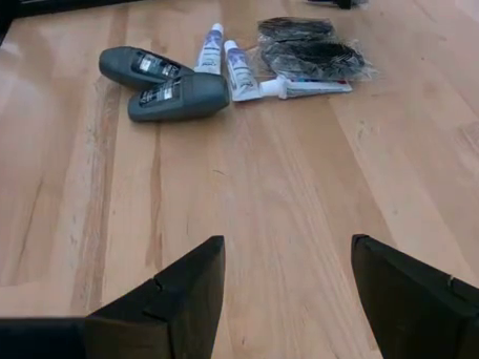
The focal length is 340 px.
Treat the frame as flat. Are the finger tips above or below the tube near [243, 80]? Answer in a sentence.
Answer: The finger tips appear below the tube near [243, 80] in the frame.
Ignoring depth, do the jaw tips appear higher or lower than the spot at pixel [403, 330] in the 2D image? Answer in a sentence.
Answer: In the 2D image, the jaw tips appear higher than the spot at pixel [403, 330].
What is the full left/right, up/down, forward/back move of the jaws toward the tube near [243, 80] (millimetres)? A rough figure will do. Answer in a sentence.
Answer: The three-part move needed to put the fingertips on the tube near [243, 80] is 25 mm to the left, 39 mm up and 308 mm forward.
